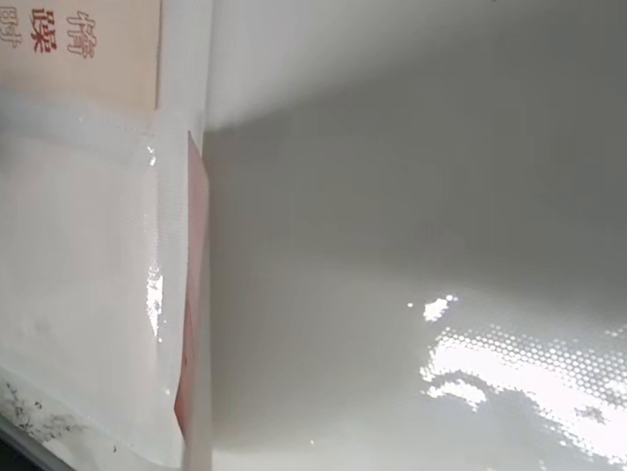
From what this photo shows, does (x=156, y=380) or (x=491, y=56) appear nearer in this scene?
(x=491, y=56)

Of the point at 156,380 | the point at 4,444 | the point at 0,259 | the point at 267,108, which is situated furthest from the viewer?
the point at 4,444

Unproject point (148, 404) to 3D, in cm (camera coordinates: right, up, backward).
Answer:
(-6.4, -6.1, -21.6)

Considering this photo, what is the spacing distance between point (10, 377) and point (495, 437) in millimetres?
240

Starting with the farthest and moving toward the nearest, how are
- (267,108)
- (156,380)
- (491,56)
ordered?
(156,380) > (267,108) > (491,56)

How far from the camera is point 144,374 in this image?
21.1 cm

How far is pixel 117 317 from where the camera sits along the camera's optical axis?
21.2 centimetres

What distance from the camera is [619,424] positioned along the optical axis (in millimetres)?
144

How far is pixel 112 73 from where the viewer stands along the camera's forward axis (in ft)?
0.624

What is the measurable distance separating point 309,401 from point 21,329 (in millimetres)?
148

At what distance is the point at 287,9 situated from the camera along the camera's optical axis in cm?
15.6

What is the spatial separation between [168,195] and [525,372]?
0.113m

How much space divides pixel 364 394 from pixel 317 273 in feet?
0.115

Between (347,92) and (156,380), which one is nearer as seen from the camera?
(347,92)

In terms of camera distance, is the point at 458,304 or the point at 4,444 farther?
the point at 4,444

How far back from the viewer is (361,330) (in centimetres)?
16.6

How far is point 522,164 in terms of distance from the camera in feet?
0.462

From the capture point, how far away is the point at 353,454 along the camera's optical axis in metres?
0.176

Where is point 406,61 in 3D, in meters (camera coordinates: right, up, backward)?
(0.020, 0.037, -0.146)

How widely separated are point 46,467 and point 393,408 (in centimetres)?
21.2

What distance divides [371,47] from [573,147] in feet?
0.161

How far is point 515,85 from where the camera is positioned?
138 mm

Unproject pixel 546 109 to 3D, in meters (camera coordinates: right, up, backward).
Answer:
(0.047, 0.024, -0.136)
